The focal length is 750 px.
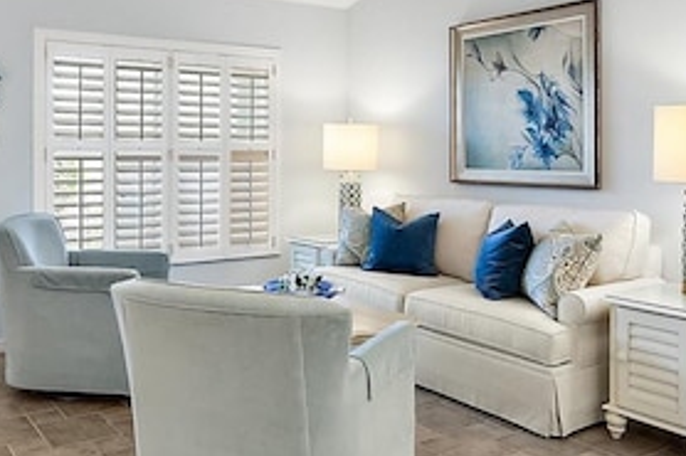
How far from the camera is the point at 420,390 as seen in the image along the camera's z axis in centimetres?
423

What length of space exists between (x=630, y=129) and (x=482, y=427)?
185cm

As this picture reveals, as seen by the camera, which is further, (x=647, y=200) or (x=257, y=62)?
(x=257, y=62)

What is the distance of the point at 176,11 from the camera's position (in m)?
5.12

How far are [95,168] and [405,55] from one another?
244 centimetres

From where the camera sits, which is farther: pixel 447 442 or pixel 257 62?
pixel 257 62

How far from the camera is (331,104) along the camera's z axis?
6101 millimetres

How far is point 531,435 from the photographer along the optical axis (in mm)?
3639

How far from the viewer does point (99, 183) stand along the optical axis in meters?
4.89

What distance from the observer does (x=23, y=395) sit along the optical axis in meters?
3.88

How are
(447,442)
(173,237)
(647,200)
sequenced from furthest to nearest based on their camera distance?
1. (173,237)
2. (647,200)
3. (447,442)

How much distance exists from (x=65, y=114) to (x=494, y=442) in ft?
10.6

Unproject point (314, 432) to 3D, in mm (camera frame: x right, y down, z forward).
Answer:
(-86, 532, 2022)

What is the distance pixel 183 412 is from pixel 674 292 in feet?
8.43

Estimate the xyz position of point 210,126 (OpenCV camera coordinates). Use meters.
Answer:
(-0.99, -0.76, 5.39)

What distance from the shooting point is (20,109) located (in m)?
4.49

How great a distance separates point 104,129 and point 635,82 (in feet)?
10.7

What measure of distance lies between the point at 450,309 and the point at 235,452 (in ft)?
6.91

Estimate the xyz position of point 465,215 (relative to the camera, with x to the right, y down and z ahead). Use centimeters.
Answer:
(73, -9, 474)

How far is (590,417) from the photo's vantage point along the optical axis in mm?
3734

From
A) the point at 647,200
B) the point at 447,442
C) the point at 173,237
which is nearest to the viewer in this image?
the point at 447,442

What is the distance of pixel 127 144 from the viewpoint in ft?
16.3

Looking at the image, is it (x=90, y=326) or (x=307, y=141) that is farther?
(x=307, y=141)
